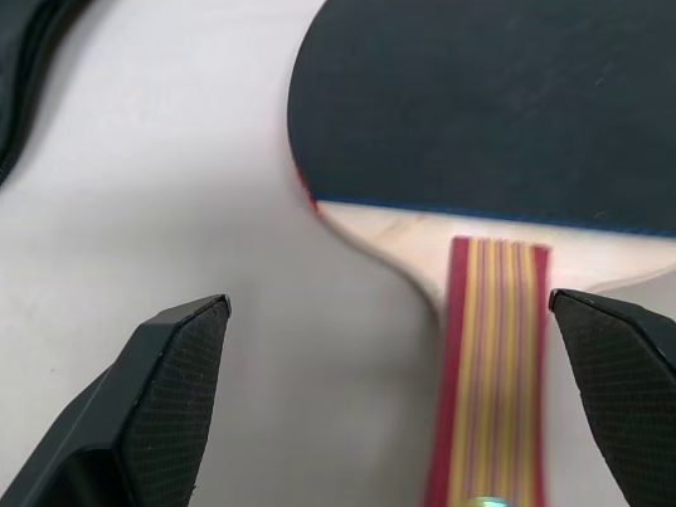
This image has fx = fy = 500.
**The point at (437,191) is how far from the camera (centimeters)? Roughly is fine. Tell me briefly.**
From the viewpoint of this photo, the point at (437,191) is 14cm away.

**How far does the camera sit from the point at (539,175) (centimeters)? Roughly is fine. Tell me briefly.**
From where the picture was taken, the point at (539,175) is about 14cm away.

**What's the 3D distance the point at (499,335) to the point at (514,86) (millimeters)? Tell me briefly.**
The distance separating the point at (499,335) and the point at (514,86) is roughly 77mm.

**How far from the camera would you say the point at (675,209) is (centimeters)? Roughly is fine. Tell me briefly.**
The point at (675,209) has a depth from the camera of 14cm.

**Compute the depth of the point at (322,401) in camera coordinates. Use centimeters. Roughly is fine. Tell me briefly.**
The depth of the point at (322,401) is 14cm.

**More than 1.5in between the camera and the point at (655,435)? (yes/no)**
yes

